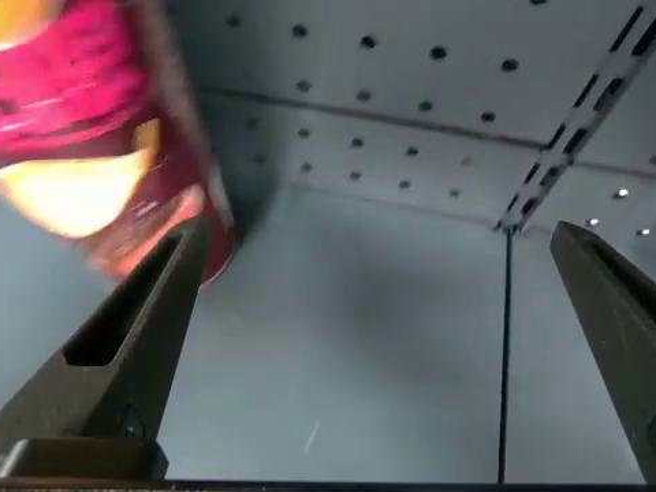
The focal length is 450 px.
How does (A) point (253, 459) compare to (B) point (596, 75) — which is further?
(A) point (253, 459)

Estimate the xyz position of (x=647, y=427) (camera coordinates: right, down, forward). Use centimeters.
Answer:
(6.0, 3.4, 8.0)

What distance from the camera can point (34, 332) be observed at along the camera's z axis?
0.230m

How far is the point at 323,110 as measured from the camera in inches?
8.05

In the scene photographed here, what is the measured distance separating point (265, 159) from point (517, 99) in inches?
5.06

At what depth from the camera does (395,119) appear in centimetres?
19.8

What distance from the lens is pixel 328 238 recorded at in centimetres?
23.3

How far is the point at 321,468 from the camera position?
0.584ft

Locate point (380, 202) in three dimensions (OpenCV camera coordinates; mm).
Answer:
(28, -23, 240)

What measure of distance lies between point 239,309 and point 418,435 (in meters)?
0.098

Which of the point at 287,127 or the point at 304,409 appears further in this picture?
the point at 287,127

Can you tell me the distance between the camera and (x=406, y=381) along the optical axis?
195mm

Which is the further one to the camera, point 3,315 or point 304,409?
point 3,315

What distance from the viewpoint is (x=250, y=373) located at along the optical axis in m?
0.198

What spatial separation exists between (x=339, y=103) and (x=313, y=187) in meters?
0.059

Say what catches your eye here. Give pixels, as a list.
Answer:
- can [67,123]

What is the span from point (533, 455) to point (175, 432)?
148mm

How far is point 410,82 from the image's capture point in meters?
0.179
